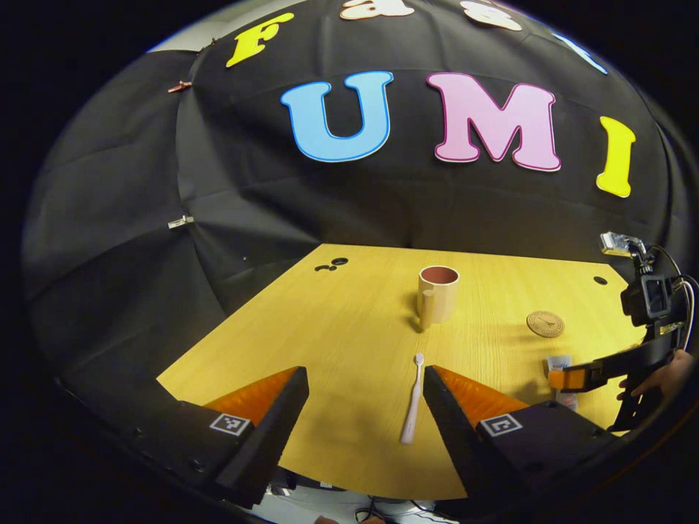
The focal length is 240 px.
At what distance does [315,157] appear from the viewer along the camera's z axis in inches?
23.98

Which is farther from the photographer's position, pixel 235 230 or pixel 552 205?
pixel 235 230

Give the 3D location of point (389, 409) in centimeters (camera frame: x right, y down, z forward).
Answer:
(5.0, 22.5, 25.2)

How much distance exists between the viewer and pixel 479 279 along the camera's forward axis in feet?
1.752

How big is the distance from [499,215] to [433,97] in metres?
0.411

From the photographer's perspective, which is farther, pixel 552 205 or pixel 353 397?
pixel 552 205

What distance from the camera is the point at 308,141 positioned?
0.587 m

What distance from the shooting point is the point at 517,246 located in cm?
57.8

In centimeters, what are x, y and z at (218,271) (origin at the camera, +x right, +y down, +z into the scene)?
(-48.5, 3.8, 76.8)

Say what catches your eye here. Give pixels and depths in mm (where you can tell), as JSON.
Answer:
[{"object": "coaster", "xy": [545, 324], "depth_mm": 332}, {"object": "beige cup", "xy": [437, 295], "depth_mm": 383}, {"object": "tube", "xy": [559, 364]}, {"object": "wooden desktop", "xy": [338, 327], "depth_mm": 434}, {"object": "pale pink toothbrush", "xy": [411, 422], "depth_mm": 223}]

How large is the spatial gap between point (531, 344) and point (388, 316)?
0.964 feet

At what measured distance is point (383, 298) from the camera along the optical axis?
0.513 m

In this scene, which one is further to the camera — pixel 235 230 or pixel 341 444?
pixel 235 230

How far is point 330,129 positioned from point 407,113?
21.3 cm

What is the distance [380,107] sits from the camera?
47.5 centimetres

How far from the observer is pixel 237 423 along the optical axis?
6.7 centimetres

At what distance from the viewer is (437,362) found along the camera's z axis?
0.319 metres

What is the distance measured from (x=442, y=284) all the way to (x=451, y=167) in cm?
37.4
